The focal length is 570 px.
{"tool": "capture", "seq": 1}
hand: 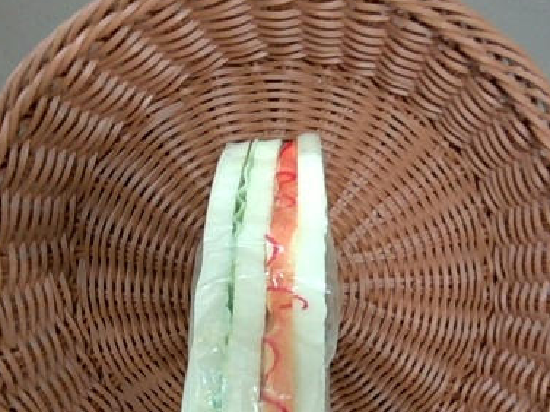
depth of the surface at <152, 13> Close to 0.250 metres.
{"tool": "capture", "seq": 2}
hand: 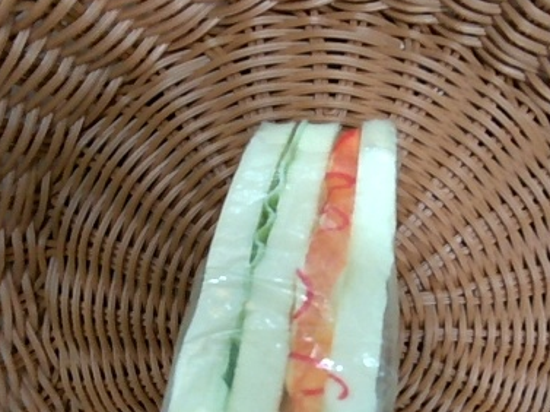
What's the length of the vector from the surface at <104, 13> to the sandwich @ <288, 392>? I'd say 0.130 metres.
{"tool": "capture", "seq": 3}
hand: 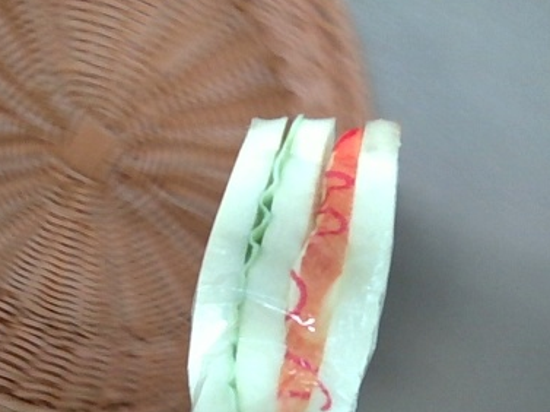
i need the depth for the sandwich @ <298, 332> Close to 0.145 metres.
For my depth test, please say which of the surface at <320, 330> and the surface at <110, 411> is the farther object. The surface at <110, 411> is farther.
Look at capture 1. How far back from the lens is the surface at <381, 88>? Roughly 0.285 metres from the viewpoint.
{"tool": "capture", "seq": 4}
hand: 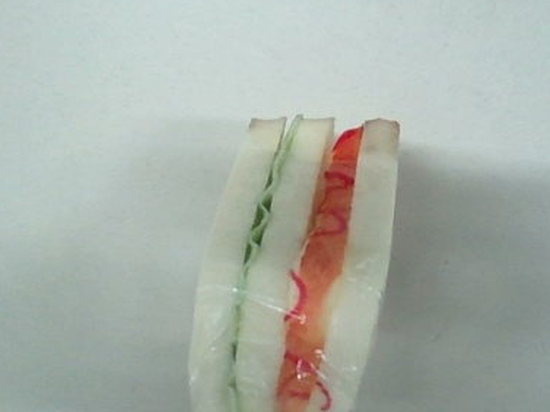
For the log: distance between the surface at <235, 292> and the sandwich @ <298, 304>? It comes to 0.016 metres.
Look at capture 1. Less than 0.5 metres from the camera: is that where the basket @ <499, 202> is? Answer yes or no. yes
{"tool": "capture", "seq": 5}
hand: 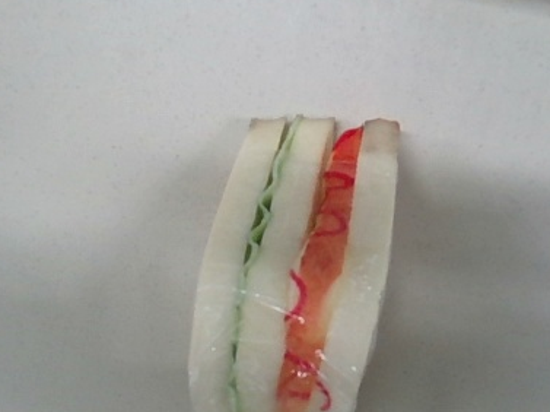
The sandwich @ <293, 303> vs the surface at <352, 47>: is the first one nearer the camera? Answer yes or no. yes
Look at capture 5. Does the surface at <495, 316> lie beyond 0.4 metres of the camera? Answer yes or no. no
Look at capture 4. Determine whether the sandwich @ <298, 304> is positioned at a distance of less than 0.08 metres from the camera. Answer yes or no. no
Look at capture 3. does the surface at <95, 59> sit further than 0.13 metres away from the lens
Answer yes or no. yes
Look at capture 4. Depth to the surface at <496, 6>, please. Roughly 0.213 metres from the viewpoint.
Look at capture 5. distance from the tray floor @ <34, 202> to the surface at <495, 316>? 0.172 metres or so.
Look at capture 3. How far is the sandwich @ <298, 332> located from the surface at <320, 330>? 0.006 metres or so.
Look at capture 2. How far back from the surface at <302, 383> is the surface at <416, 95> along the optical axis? 0.072 metres, approximately.
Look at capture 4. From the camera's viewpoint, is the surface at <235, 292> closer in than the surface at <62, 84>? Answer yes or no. yes
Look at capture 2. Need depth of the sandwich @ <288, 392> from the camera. Around 0.131 metres.
